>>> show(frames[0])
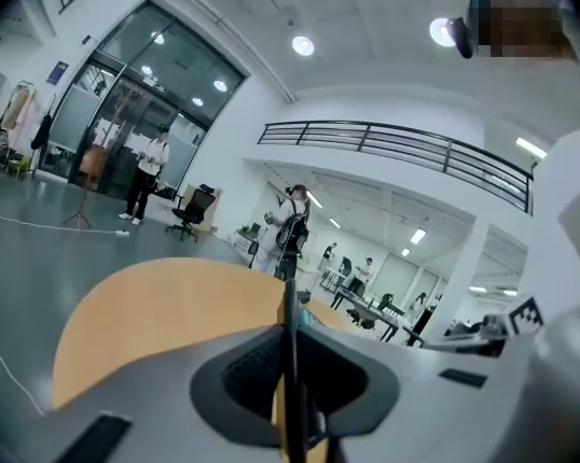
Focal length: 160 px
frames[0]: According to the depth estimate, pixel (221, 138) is 3.77 meters from the camera.
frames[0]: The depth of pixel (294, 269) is 1.82 meters.
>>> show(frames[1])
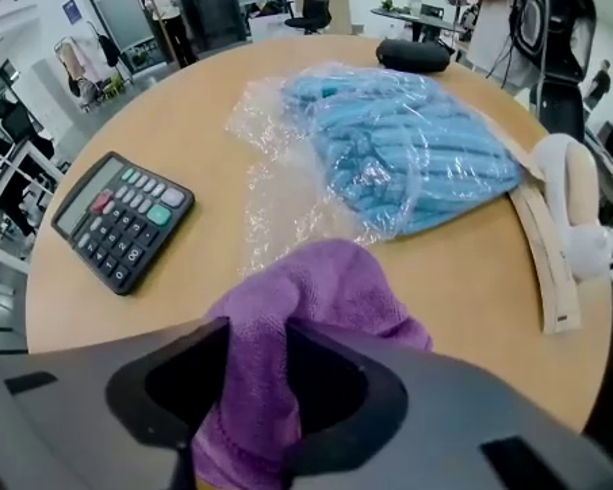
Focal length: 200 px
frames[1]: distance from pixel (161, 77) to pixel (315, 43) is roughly 3.72 meters
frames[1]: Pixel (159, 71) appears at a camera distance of 2.33 meters.
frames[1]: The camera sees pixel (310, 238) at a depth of 0.16 meters.
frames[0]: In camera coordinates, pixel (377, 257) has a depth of 5.12 meters.
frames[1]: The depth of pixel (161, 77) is 2.16 meters.
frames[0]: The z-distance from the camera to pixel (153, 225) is 2.58 meters.
